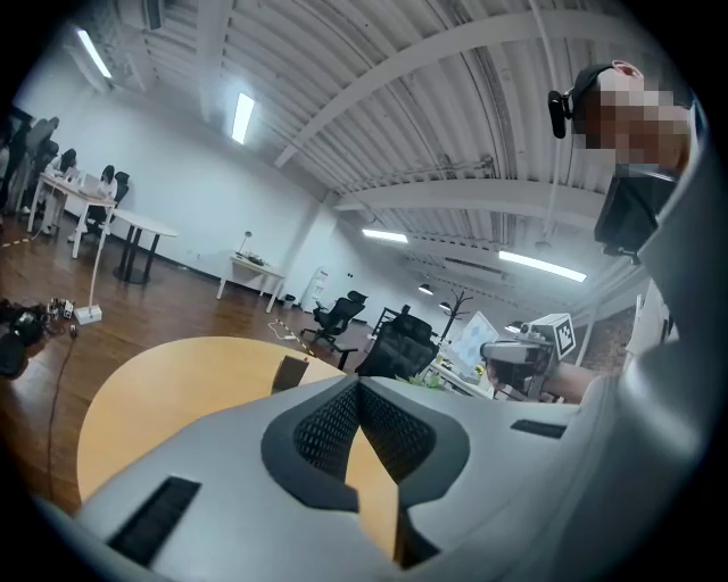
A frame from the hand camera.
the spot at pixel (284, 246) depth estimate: 3.7 metres
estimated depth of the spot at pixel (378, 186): 3.0 metres
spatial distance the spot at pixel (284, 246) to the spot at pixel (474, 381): 4.2 metres
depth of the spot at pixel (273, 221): 3.4 metres
